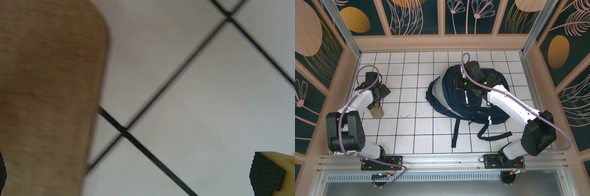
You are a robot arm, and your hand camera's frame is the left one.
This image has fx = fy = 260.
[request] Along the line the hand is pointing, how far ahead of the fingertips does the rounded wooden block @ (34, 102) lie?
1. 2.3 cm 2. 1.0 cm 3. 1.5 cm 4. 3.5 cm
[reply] 4
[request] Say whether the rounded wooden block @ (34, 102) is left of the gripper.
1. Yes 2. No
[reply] 1
